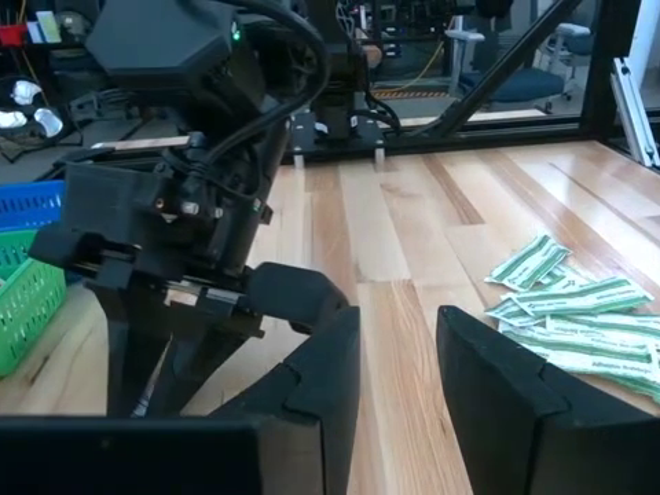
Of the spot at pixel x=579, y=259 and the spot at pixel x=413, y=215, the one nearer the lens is the spot at pixel x=579, y=259.
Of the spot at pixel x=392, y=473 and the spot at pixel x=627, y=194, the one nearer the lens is the spot at pixel x=392, y=473.
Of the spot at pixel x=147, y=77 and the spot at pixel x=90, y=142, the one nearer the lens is the spot at pixel x=147, y=77.
